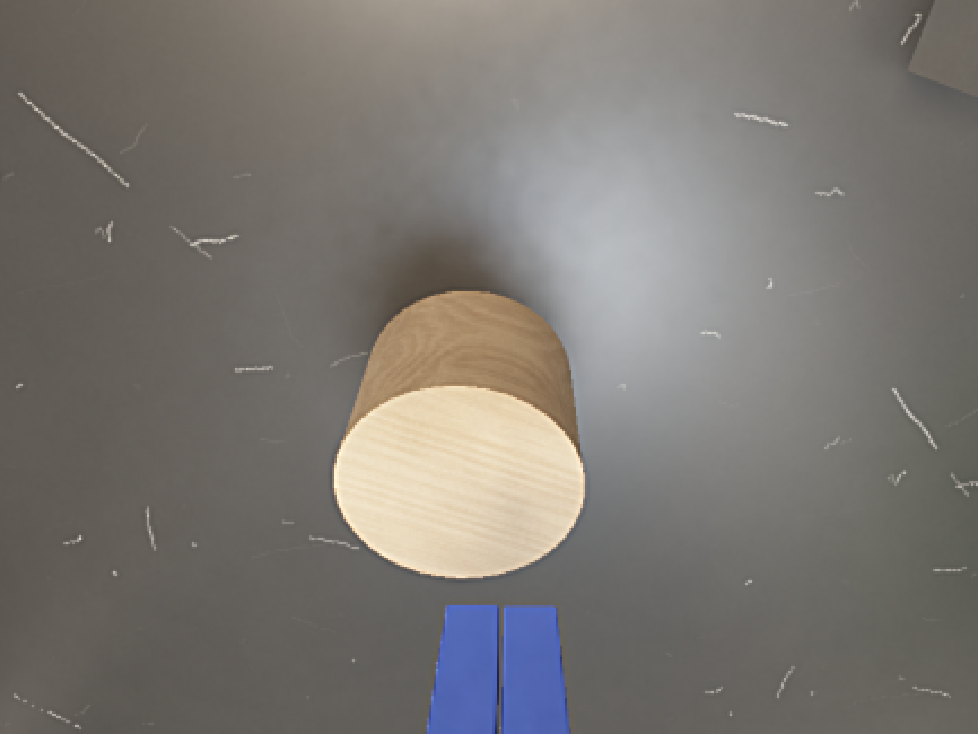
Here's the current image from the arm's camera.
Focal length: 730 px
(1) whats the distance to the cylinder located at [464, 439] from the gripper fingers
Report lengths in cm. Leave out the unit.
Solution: 4.7
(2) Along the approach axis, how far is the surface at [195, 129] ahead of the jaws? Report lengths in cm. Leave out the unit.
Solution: 9.0
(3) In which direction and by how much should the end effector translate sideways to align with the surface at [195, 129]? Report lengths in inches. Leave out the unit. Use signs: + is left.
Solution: +2.7
